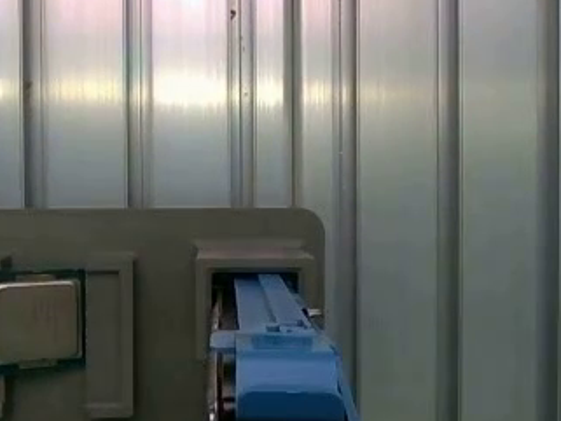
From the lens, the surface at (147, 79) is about 10.4 inches away.
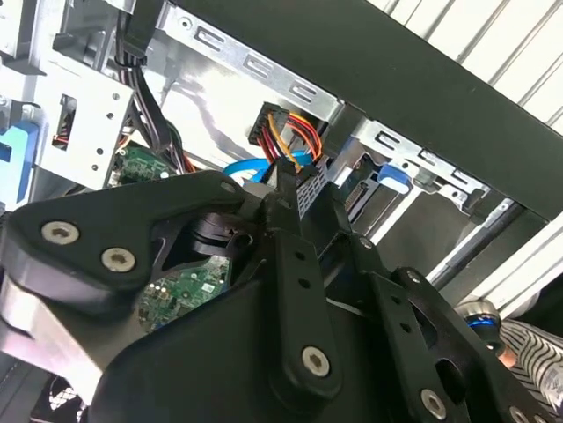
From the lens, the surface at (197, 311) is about 2.8 inches away.
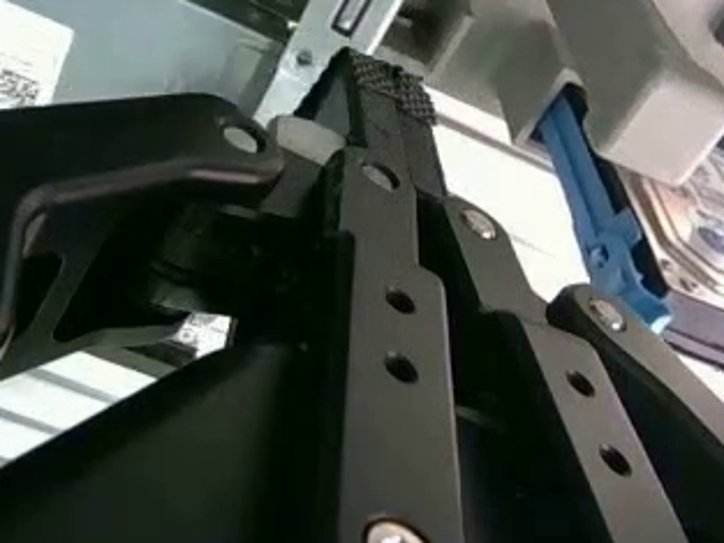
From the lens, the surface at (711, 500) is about 4.0 inches away.
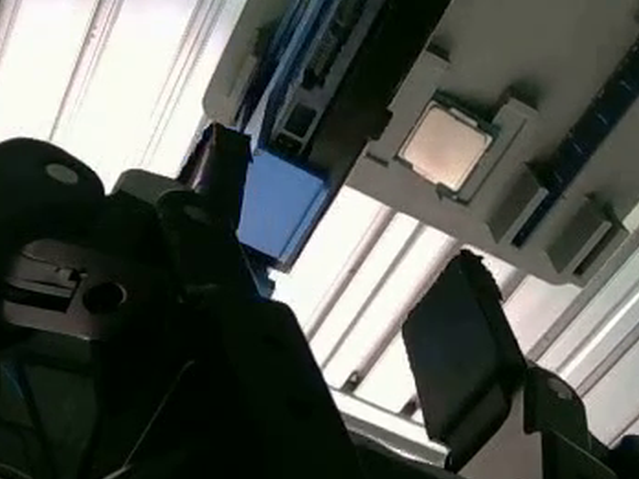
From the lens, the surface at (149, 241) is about 4.2 inches away.
